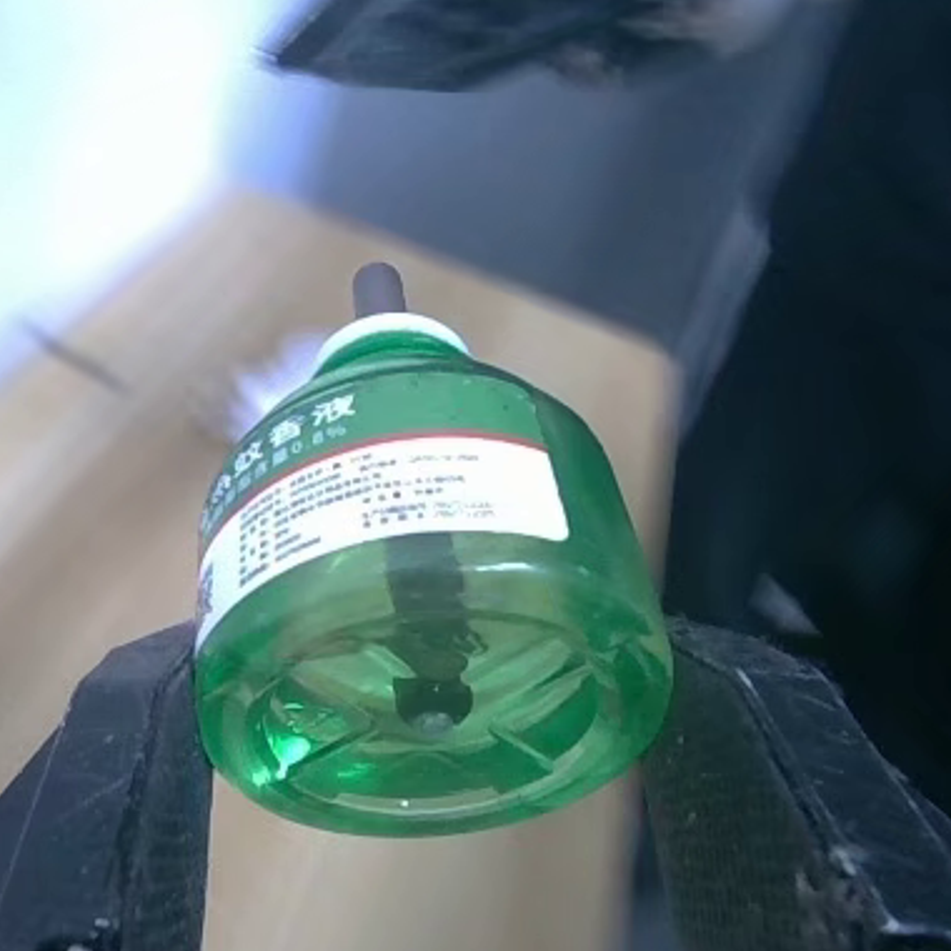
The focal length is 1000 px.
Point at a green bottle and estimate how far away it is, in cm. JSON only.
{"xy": [434, 654], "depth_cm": 8.0}
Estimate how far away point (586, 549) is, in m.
0.079
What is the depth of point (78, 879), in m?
0.061
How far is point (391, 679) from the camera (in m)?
0.083
